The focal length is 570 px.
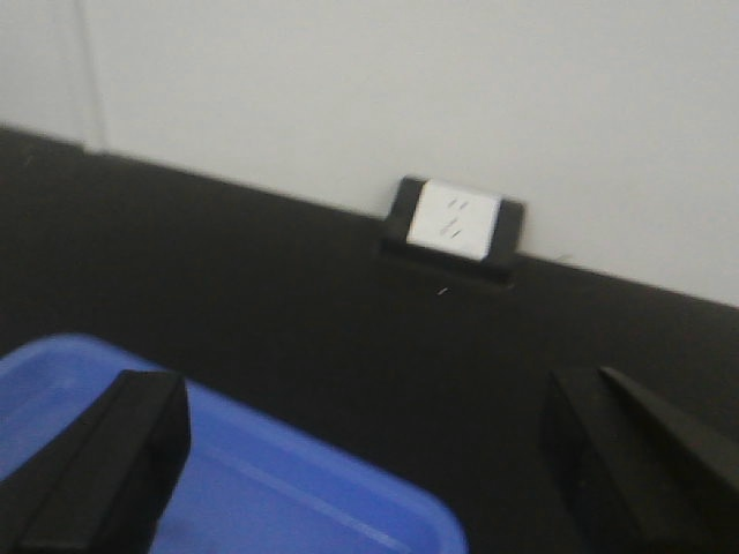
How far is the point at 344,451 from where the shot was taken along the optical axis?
0.411 meters

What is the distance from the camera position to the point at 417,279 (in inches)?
24.15

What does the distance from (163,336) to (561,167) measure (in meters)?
0.446

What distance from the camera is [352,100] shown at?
2.191 ft

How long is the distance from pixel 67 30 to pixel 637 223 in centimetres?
73.0

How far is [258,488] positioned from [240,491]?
0.036ft

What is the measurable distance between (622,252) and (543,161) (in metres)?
0.142

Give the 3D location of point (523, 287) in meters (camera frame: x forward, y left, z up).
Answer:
(0.622, -0.166, -0.032)

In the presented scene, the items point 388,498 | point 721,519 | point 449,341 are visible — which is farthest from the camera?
point 449,341

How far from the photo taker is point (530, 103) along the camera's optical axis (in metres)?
0.612

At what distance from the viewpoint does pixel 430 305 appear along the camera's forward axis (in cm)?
57.7

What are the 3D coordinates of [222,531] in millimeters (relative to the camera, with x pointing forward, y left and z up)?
(345, 89, -164)

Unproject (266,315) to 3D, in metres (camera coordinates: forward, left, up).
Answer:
(0.536, 0.098, -0.053)

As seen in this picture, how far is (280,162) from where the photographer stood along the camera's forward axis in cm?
73.5

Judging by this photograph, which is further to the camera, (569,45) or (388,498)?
(569,45)

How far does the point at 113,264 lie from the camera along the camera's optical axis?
0.578 m

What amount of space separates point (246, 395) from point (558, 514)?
0.790 ft

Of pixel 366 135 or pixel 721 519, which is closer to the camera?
pixel 721 519

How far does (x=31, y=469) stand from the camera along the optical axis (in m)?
0.080

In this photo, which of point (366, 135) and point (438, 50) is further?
point (366, 135)

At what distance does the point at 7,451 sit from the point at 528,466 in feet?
1.169

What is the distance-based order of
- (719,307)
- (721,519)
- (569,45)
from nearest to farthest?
(721,519)
(569,45)
(719,307)

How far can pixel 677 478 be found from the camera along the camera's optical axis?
0.266ft
